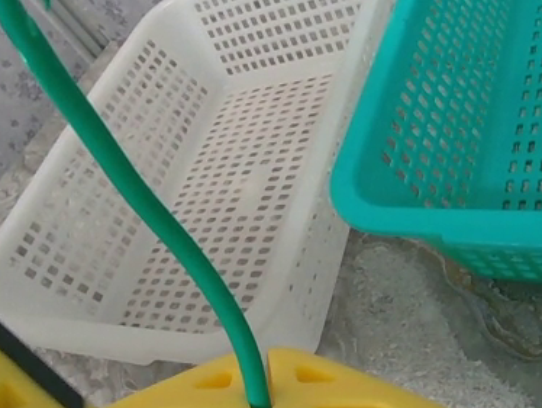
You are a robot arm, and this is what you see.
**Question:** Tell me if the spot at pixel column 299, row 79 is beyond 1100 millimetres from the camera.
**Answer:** No.

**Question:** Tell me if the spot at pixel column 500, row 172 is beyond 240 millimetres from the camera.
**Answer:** Yes.

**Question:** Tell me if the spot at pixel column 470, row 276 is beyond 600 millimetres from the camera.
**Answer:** No.

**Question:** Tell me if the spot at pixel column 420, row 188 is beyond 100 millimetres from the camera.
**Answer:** Yes.

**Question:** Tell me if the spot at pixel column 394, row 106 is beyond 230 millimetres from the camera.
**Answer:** Yes.

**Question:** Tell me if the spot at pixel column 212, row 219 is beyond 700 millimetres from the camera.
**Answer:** No.

